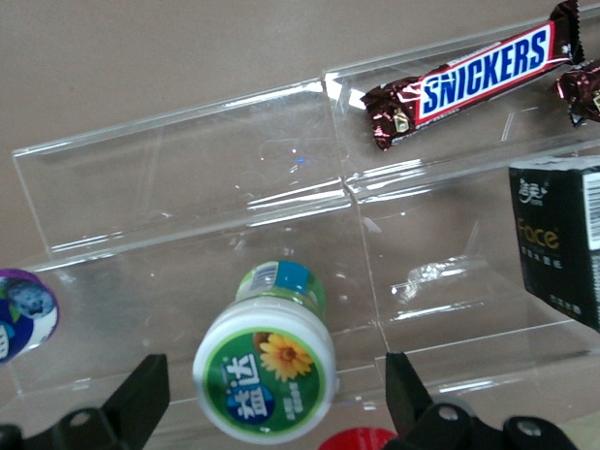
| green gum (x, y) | (267, 352) |
